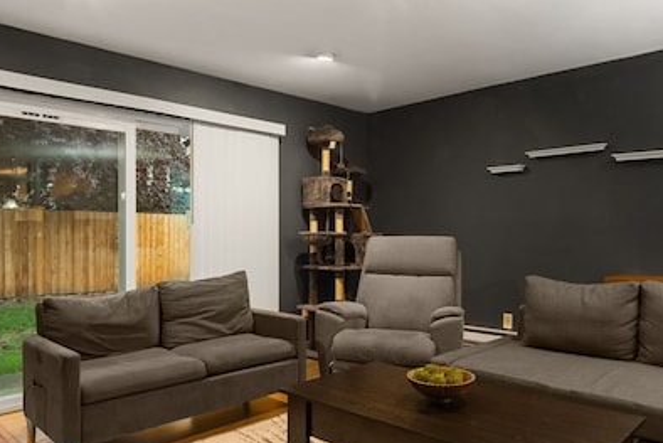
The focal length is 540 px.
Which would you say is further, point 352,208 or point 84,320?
point 352,208

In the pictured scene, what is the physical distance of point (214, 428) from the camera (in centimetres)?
328

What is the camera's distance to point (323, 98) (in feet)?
17.8

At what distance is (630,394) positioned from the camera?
2279mm

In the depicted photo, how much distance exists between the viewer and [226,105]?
15.7 ft

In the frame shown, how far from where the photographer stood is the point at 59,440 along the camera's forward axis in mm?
2671

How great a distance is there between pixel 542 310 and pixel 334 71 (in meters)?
2.59

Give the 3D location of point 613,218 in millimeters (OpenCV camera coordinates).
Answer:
(2216, -27, 4062)

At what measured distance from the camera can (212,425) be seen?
11.0 feet

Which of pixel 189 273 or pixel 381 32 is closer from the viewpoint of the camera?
pixel 381 32

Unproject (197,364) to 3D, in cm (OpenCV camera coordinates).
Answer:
(-73, 79, 312)

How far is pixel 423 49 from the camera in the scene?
3.93 meters

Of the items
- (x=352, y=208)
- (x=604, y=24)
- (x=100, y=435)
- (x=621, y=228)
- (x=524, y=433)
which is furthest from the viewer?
(x=352, y=208)

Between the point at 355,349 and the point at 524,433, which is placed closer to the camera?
the point at 524,433

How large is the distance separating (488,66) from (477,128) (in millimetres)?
790

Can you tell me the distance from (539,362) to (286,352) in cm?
156

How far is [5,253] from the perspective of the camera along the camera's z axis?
12.5 feet

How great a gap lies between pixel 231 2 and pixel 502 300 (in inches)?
131

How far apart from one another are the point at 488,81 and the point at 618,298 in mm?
2508

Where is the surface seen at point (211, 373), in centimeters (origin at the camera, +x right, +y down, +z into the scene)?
(-67, 85, 317)

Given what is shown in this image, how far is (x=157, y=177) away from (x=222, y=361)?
184 centimetres

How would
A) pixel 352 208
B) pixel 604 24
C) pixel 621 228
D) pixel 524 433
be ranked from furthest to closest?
pixel 352 208 → pixel 621 228 → pixel 604 24 → pixel 524 433

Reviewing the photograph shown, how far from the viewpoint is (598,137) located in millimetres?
4140
